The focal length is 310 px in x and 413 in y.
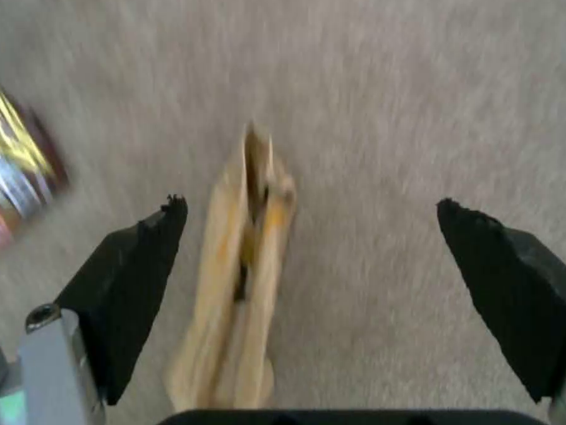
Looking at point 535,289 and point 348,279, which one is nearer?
point 535,289

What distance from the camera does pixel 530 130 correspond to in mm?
335

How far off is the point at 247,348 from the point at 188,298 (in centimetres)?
6.8

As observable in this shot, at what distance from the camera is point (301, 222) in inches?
11.22

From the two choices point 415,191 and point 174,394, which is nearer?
point 174,394

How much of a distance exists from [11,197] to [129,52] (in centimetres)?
13.8

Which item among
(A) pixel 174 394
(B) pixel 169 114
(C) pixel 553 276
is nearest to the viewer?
(C) pixel 553 276

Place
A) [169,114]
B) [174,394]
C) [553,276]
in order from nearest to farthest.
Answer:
1. [553,276]
2. [174,394]
3. [169,114]

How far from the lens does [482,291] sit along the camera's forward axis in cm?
9.8

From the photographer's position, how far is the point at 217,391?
0.225m

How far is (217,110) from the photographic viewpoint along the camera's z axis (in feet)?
0.980

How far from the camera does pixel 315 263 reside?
0.912 feet

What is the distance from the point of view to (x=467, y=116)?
330 millimetres

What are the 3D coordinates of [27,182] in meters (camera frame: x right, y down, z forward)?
(-0.213, -0.019, 0.259)

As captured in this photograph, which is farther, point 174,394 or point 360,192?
point 360,192

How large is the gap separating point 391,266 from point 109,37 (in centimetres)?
32.0

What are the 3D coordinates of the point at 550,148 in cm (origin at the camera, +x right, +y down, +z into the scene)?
(29.7, -5.3, 33.3)

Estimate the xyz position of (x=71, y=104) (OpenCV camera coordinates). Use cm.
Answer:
(-19.5, -7.5, 28.4)

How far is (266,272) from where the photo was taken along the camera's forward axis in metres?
0.229

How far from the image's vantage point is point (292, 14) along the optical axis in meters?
0.333

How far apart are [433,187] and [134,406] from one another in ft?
1.001

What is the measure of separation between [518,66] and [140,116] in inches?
16.55

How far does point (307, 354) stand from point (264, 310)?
6.2cm
